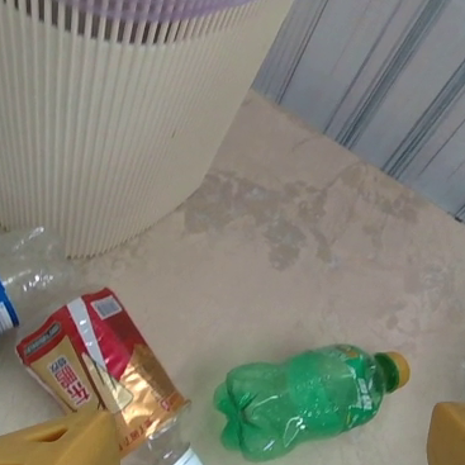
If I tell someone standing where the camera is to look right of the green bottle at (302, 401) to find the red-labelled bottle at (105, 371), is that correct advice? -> no
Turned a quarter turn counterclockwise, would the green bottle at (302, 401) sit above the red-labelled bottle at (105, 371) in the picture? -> yes
